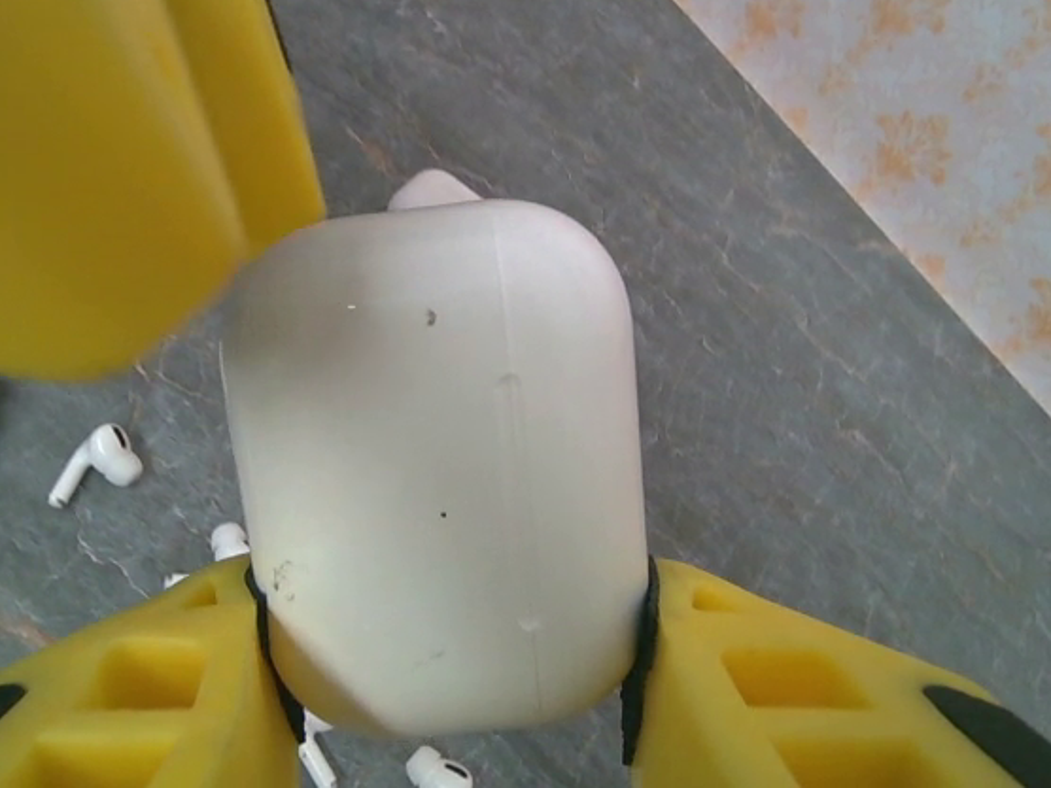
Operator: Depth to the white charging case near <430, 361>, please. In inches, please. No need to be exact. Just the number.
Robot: 3
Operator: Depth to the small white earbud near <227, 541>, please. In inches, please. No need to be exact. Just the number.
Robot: 10
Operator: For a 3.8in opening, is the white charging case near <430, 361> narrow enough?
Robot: Yep
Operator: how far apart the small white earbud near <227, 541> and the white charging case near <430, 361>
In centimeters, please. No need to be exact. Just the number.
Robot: 22
